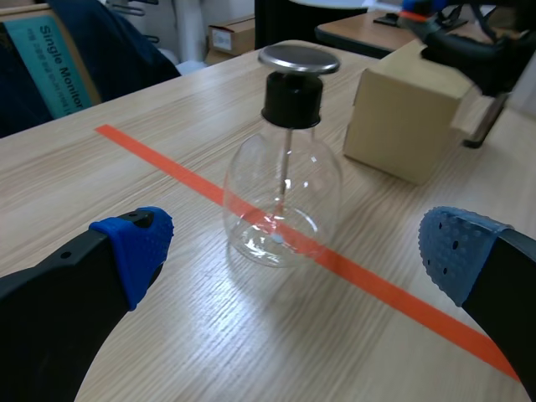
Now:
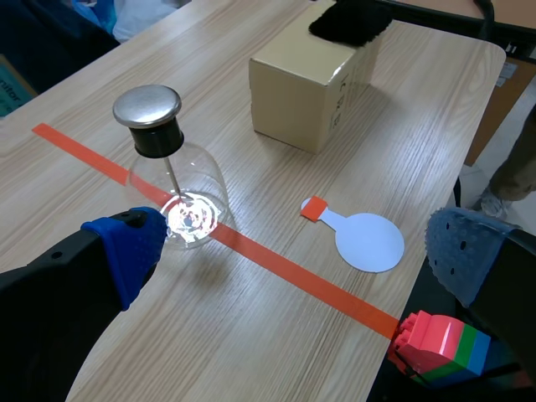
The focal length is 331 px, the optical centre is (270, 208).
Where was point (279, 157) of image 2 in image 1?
[377, 184]
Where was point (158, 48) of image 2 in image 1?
[232, 78]
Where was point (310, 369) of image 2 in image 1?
out of view
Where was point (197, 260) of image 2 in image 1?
[293, 282]
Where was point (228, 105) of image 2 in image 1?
hidden
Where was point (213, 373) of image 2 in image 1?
out of view
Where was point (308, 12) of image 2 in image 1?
[412, 45]
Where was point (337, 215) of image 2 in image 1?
hidden
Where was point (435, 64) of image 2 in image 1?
[523, 120]
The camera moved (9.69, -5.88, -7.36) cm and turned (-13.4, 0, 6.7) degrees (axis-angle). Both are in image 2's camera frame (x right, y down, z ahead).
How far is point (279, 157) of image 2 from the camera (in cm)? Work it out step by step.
Same point in image 1: (377, 184)
Lens distortion: small
With the camera's turn undone = (377, 184) rotated by (13.4, 0, -6.7) degrees = (374, 90)
Shift in x = 374 − 279 = 95 px
Pixels from centre = 374 − 270 = 104 px
Depth = (focal length × move right − pixels from centre × move ahead) / shift = (331 × 9.69 − 104 × (-7.36)) / 95 = (3207.39 − (-765.44)) / 95 = 3972.83 / 95 = 41.8 cm
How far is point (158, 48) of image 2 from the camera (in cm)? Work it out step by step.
Same point in image 1: (232, 78)
Lens distortion: small
With the camera's turn undone = (232, 78) rotated by (13.4, 0, -6.7) degrees = (205, -16)
Shift in y = -16 − 48 = -64 px
Pixels from centre = -16 − 208 = -224 px
Depth = (focal length × move down − pixels from centre × move ahead) / shift = (331 × (-5.88) − (-224) × (-7.36)) / (-64) = (-1946.28 − 1648.64) / (-64) = -3594.92 / (-64) = 56.2 cm
